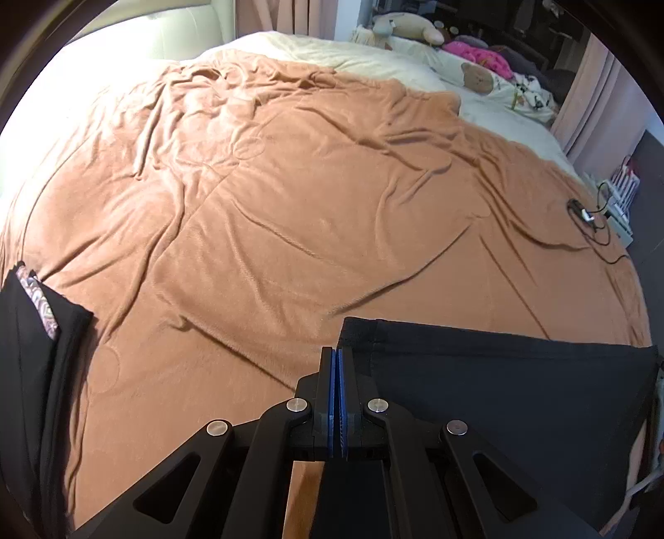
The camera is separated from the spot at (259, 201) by 313mm.
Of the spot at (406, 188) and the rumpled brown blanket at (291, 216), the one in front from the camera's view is the rumpled brown blanket at (291, 216).
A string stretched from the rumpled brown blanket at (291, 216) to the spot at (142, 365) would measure 238mm.
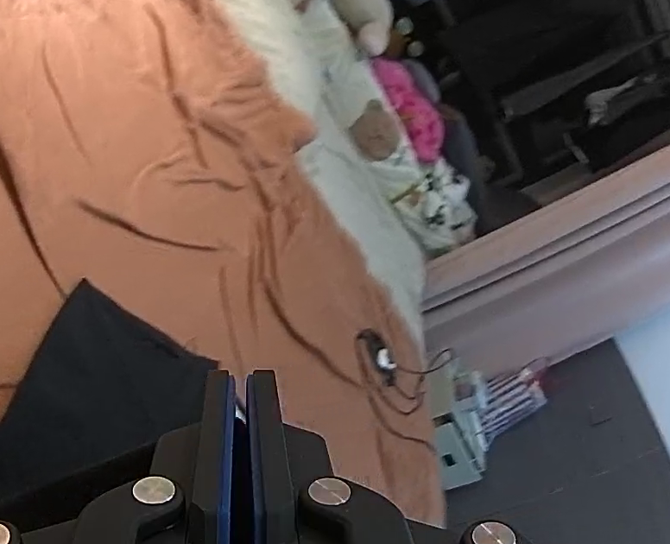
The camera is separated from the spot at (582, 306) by 1996mm.
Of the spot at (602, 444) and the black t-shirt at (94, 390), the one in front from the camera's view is the black t-shirt at (94, 390).
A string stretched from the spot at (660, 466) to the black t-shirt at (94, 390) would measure 1988mm.
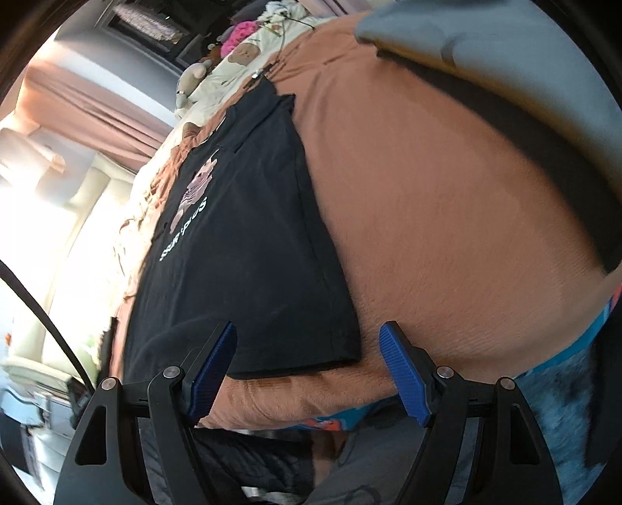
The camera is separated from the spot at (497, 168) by 106mm.
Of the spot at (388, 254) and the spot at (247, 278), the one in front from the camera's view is the spot at (388, 254).
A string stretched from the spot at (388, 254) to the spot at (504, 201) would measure 78mm.
